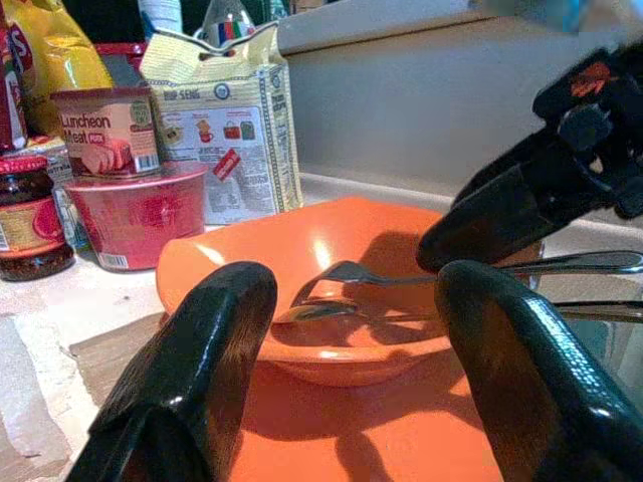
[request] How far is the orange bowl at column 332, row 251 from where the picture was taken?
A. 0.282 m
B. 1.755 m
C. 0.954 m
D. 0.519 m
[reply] A
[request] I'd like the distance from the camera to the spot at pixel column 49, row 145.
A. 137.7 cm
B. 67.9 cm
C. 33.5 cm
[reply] C
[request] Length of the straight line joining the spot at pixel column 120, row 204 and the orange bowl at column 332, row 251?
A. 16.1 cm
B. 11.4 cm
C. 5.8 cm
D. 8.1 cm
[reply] A
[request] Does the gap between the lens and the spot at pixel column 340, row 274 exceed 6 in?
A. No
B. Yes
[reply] B
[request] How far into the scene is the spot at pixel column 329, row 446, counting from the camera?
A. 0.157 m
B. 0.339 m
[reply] A
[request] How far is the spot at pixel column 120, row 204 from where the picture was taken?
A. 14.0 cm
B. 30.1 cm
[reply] B
